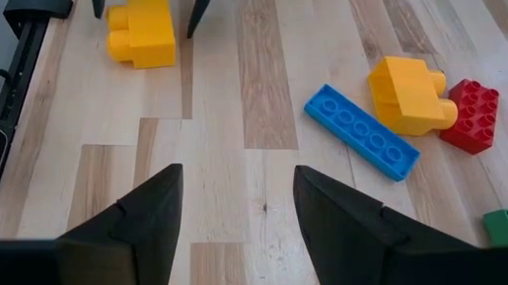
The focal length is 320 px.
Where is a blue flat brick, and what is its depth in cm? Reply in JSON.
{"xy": [362, 131], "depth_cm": 27.3}
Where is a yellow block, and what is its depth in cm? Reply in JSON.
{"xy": [406, 92], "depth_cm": 27.2}
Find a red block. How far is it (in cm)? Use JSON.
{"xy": [470, 116], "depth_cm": 27.8}
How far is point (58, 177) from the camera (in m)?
0.242
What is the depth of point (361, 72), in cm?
31.8
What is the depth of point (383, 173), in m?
0.266
